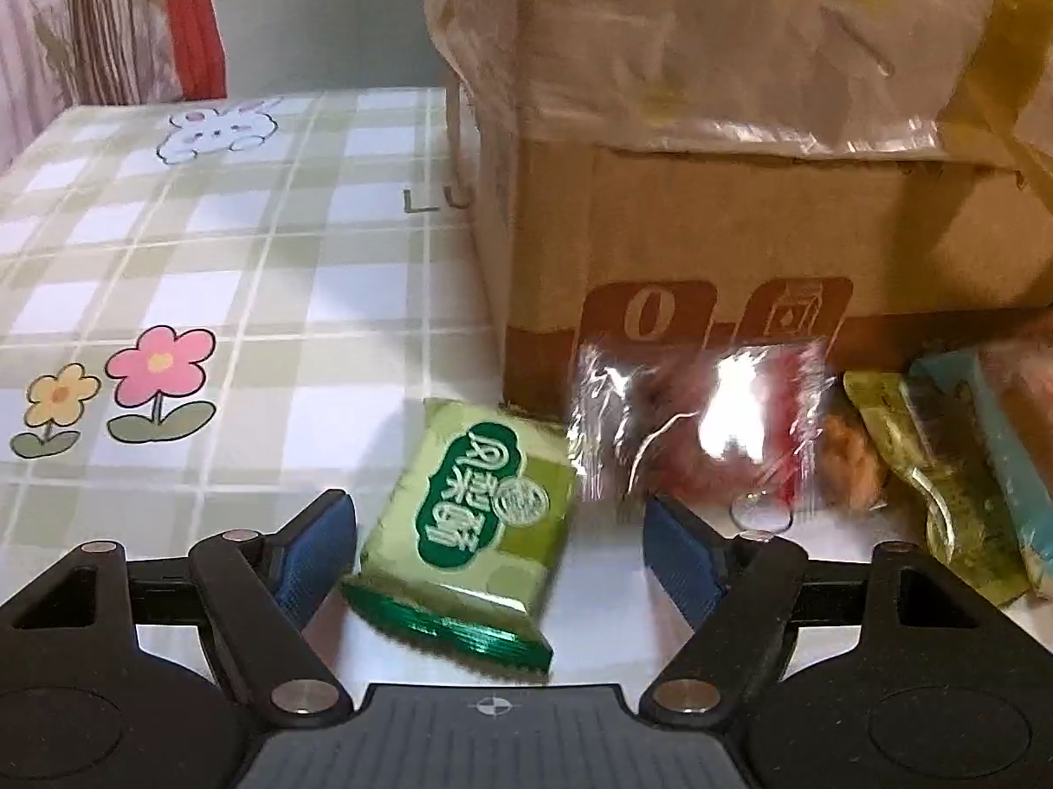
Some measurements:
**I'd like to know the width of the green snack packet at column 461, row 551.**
Close to 41 millimetres.

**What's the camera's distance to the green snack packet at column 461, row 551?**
Close to 138 millimetres.

